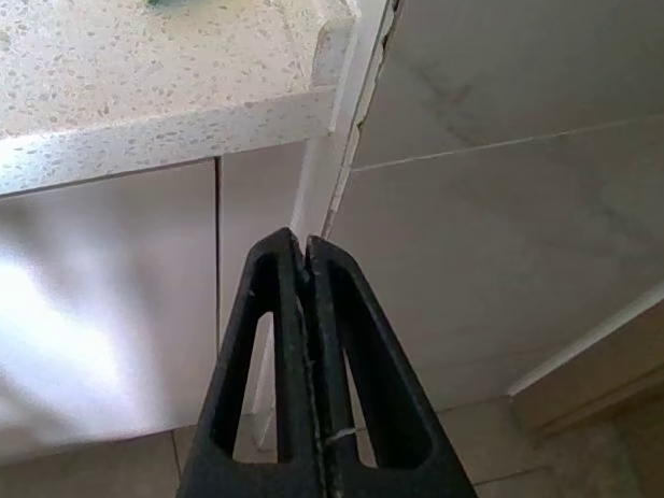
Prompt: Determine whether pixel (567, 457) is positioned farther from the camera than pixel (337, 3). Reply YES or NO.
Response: YES

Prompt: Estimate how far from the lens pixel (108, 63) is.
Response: ~32.3 cm

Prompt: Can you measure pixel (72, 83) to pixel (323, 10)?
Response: ~12.0 cm

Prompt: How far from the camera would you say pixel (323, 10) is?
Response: ~30.6 cm

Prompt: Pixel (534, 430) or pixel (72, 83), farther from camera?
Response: pixel (534, 430)

